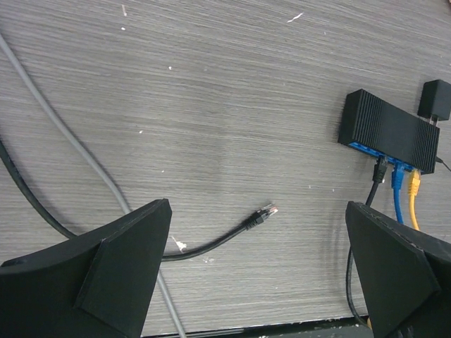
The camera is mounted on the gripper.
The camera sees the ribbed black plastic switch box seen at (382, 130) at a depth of 378mm.
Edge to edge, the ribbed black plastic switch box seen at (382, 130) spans 63mm.
